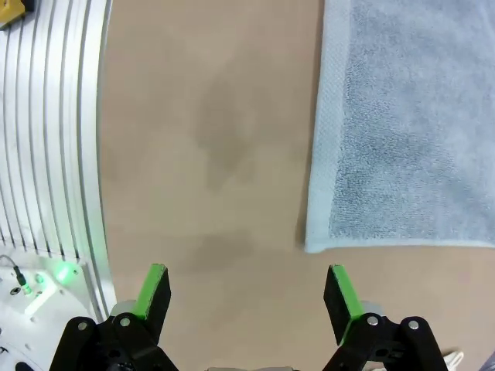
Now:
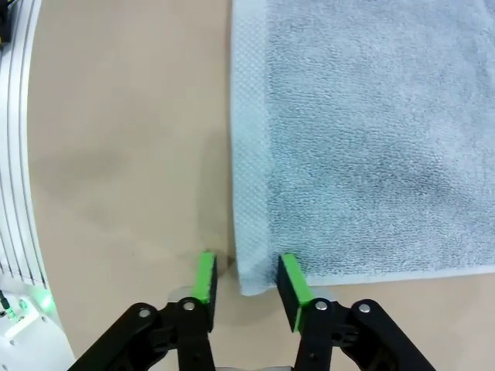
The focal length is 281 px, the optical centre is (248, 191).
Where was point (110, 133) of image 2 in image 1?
[210, 115]
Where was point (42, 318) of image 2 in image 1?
[61, 292]
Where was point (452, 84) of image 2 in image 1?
[466, 105]
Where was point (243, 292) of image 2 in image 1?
[307, 252]
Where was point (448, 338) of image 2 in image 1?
[446, 298]
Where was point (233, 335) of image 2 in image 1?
[291, 290]
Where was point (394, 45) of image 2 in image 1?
[432, 73]
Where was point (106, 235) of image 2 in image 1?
[192, 205]
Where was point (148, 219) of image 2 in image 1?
[237, 191]
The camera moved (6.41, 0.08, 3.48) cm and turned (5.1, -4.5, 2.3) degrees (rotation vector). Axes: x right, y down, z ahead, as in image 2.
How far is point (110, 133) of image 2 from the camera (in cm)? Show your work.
Same point in image 1: (210, 115)
Lens distortion: too large to triangulate
Depth ≈ 14.0 cm
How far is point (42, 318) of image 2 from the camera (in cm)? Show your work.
Same point in image 1: (61, 292)
Lens distortion: too large to triangulate
Depth ≈ 32.5 cm
